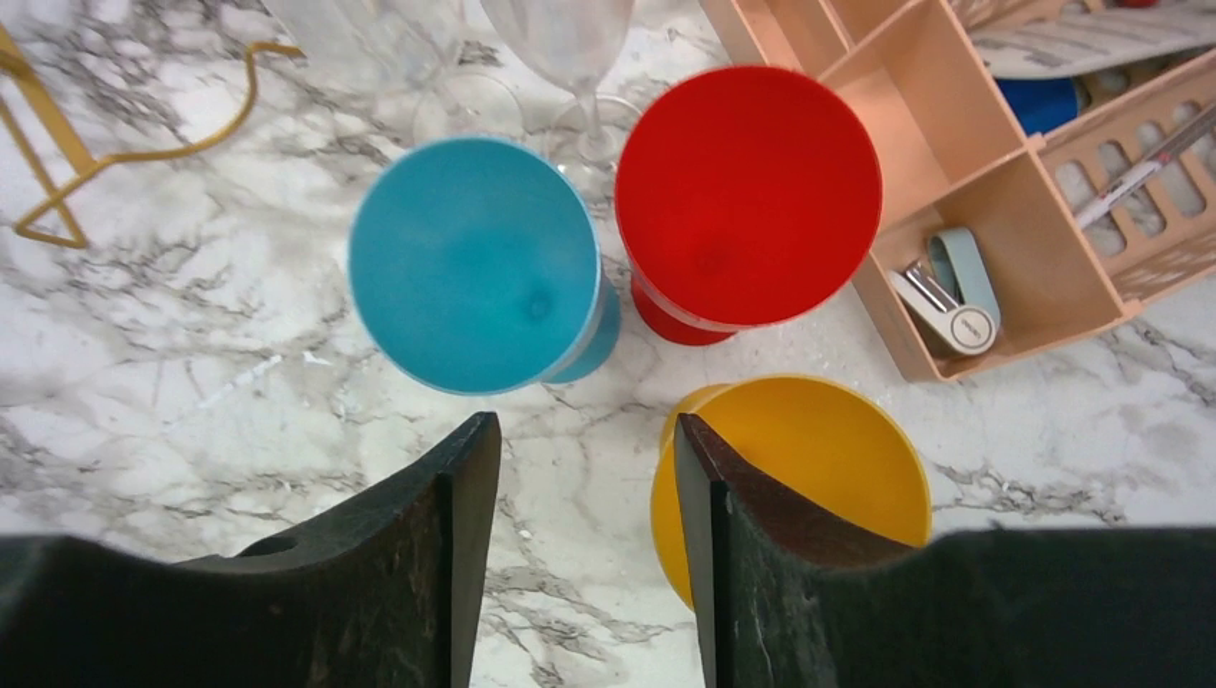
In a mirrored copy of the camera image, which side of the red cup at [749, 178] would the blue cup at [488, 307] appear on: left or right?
Right
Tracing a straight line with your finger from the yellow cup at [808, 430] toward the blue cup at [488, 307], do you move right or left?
Left
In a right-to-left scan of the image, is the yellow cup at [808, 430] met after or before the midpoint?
Before
